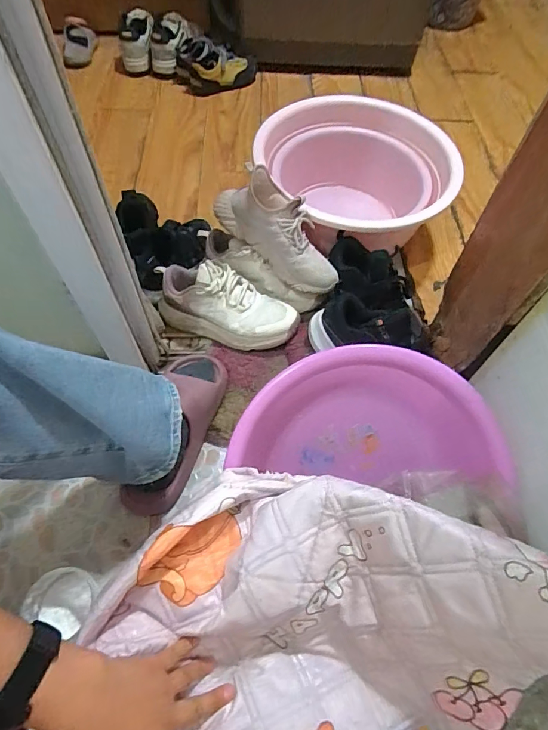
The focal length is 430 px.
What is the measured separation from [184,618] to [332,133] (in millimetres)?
905

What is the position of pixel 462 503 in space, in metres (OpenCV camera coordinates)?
(0.216, 0.158, 0.497)

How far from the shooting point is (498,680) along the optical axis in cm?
40.3

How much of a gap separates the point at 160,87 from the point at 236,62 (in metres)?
0.217

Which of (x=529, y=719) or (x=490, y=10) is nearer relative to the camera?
(x=529, y=719)

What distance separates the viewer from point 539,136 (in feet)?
1.523

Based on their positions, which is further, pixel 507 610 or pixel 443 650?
pixel 443 650

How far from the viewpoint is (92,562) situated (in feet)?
2.029

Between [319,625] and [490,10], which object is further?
[490,10]

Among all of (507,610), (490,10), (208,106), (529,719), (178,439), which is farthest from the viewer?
(490,10)

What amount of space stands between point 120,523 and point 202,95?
113.7 centimetres

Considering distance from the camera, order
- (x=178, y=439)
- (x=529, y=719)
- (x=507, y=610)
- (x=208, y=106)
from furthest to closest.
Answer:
1. (x=208, y=106)
2. (x=178, y=439)
3. (x=529, y=719)
4. (x=507, y=610)

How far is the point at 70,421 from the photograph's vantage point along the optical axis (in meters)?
0.441

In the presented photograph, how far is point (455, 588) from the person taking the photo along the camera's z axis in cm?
37.6

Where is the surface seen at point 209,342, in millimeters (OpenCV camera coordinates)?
(-116, -40, 776)

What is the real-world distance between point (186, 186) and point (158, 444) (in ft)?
2.310

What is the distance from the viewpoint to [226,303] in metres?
0.719

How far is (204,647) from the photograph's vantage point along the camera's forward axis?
0.457m

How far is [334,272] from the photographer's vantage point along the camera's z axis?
72.5 centimetres

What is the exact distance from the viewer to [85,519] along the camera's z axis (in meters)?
0.629

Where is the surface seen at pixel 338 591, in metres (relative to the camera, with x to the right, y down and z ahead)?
(0.065, 0.229, 0.438)

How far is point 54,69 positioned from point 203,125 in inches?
32.22

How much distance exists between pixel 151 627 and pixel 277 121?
2.900 feet
